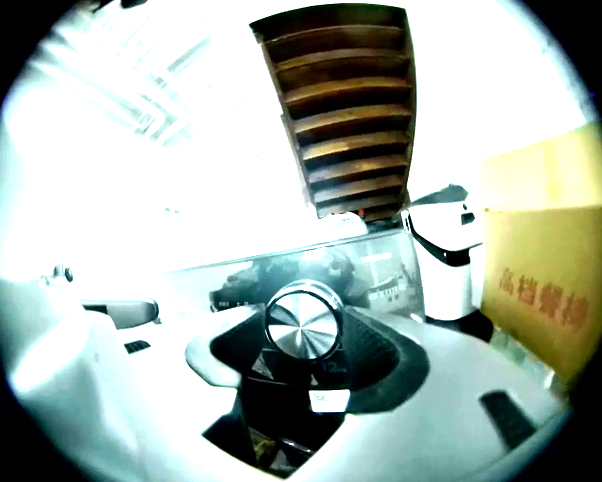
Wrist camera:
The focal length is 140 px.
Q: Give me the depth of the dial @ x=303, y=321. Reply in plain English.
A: Roughly 9.0 cm.
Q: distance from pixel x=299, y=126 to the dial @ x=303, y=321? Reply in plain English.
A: Looks like 147.7 cm.
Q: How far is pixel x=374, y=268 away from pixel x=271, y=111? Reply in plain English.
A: Roughly 181.8 cm in a straight line.
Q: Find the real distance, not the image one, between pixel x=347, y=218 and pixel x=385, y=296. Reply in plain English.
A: approx 92.8 cm
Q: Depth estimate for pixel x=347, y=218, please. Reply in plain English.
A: 96.6 cm.
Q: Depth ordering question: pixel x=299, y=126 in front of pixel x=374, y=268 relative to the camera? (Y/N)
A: N.
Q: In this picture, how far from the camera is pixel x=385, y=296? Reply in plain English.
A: Roughly 10.0 cm from the viewpoint.
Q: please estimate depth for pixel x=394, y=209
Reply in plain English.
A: The camera is 183.7 cm from pixel x=394, y=209.
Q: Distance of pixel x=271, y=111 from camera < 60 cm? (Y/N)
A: N.
